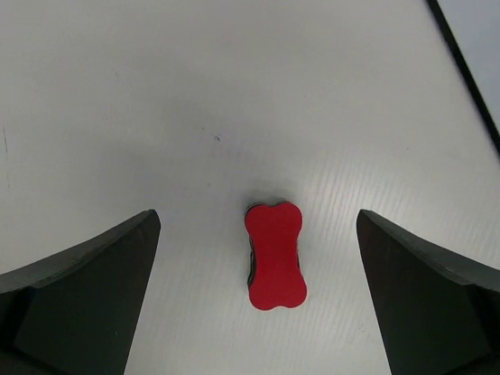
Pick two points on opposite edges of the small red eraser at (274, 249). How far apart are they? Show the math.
Actual size ≈ 6.9 cm
Edges: (272, 206), (278, 305)
Size in the image = sqrt((278 - 272)^2 + (305 - 206)^2) = 99 px
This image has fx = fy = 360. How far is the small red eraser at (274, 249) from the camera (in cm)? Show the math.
Depth = focal length * actual size / size in the image = 360 * 6.9 / 99 = 25.1 cm
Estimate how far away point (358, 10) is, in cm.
24.8
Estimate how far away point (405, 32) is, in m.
0.249
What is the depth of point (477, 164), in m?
0.255
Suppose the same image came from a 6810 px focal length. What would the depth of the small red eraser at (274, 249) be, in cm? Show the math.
Depth = focal length * actual size / size in the image = 6810 * 6.9 / 99 = 474.6 cm
